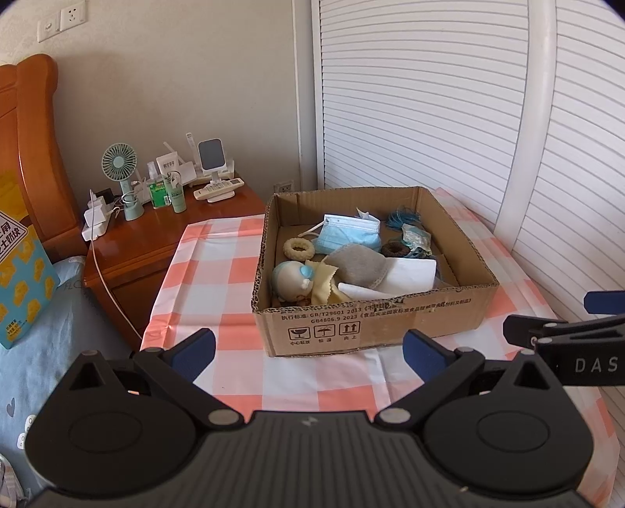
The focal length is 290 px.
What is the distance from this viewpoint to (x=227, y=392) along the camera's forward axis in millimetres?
273

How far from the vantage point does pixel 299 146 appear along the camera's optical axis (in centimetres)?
104.8

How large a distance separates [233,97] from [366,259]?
0.794 m

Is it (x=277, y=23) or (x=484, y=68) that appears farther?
(x=277, y=23)

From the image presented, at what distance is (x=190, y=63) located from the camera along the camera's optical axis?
2.288ft

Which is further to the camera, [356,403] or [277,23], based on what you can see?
[277,23]

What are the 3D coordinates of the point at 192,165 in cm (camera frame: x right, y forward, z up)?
(-35.7, 81.2, 29.5)

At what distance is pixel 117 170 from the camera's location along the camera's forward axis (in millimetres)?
616

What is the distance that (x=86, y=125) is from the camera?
625 millimetres

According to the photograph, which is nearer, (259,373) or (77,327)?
(259,373)

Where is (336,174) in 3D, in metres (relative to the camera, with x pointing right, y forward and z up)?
(0.097, 1.011, 0.313)

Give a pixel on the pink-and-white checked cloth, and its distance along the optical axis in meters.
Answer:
(219, 250), 0.459 meters

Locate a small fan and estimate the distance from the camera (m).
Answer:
(120, 167), 0.618 m

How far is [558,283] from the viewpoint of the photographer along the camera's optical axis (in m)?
0.365

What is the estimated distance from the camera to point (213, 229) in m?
0.506

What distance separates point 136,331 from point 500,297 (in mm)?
745

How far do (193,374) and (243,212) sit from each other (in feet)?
1.948

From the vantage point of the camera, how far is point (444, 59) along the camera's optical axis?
1.462ft

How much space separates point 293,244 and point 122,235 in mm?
497
